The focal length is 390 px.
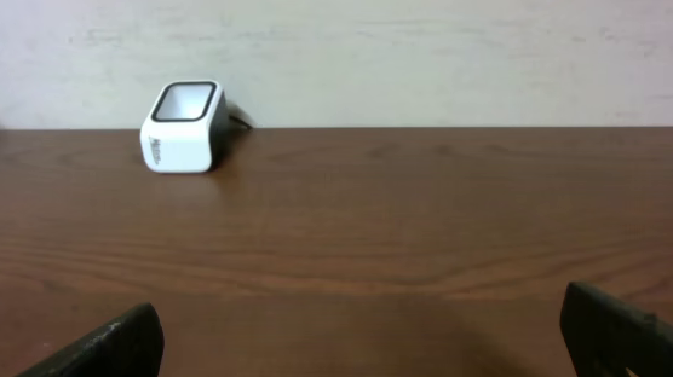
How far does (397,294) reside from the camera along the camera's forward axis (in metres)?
0.319

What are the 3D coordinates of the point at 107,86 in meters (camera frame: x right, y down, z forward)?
(-0.351, -0.157, 0.609)

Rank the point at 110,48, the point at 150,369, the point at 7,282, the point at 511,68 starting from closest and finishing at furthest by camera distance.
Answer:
the point at 150,369 → the point at 7,282 → the point at 511,68 → the point at 110,48

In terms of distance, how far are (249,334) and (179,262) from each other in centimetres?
11.3

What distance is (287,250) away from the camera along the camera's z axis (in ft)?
1.217

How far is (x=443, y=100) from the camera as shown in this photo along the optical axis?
57.2 centimetres

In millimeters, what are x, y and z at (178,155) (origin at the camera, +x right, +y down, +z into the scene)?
(-194, -41, 490)

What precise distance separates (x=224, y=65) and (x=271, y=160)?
0.546ft

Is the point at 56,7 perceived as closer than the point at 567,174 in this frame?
No

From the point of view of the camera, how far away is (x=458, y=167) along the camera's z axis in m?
0.493

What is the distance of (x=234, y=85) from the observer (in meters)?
0.589

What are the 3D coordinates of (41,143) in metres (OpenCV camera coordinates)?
(-0.449, -0.069, 0.609)

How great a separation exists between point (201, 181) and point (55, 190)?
6.95 inches

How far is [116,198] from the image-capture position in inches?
18.19

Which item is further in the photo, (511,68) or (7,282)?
(511,68)

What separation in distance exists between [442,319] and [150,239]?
11.28 inches

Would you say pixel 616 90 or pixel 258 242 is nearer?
pixel 258 242

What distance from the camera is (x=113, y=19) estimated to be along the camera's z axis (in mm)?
555

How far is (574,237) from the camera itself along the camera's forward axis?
1.209ft

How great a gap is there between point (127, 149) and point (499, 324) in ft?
1.766

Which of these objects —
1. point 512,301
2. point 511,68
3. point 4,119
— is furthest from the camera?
point 4,119

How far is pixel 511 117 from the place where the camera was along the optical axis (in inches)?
22.68

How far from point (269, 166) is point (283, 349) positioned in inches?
11.07
